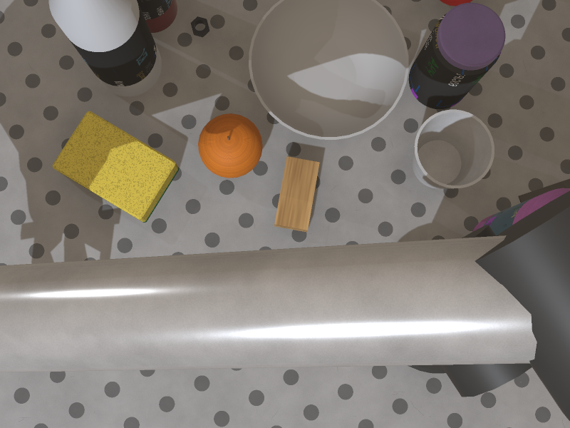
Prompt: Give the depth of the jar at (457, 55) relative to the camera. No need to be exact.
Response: 71cm.

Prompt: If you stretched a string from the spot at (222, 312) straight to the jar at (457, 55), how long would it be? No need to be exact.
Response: 38cm.

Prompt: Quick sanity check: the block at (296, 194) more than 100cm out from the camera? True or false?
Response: False.

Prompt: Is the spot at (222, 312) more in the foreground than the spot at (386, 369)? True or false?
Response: True.

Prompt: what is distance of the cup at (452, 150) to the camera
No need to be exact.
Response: 85cm.

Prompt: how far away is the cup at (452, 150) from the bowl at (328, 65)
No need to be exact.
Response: 17cm.

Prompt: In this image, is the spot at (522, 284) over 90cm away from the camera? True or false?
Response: False.

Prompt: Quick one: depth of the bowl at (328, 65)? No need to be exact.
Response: 86cm.

